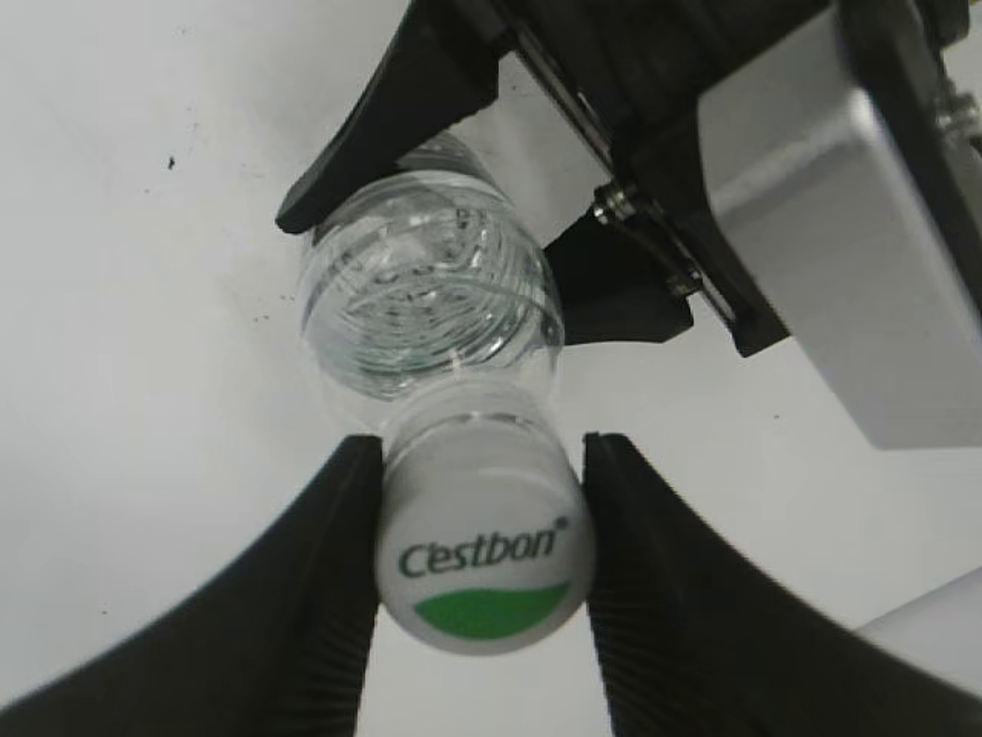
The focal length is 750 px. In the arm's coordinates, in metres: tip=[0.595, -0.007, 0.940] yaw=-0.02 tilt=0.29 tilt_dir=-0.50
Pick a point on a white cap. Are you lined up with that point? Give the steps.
White cap: pixel (484, 555)
Going straight down, the gripper lands at: (487, 498)
Error right in the image ≈ -0.005 m
Error up in the image ≈ 0.007 m, after correcting for the viewing angle (in raw pixels, the point is below the landing spot)
Image right, in the arm's axes = (cos(yaw), sin(yaw)) = (cos(-0.02), sin(-0.02)) = (1.000, -0.020)
Image up, in the arm's axes = (-sin(yaw), cos(yaw)) = (0.020, 1.000)
Move = error right · image right + error up · image up = -0.005 · (1.000, -0.020) + 0.007 · (0.020, 1.000) = (-0.005, 0.007) m
New position = tip + move = (0.595, -0.007) + (-0.005, 0.007) = (0.590, 0.000) m
Length of the move = √((-0.005)² + 0.007²) = 0.009 m
Lined up (within 0.02 m)? 0.009 < 0.02, so yes
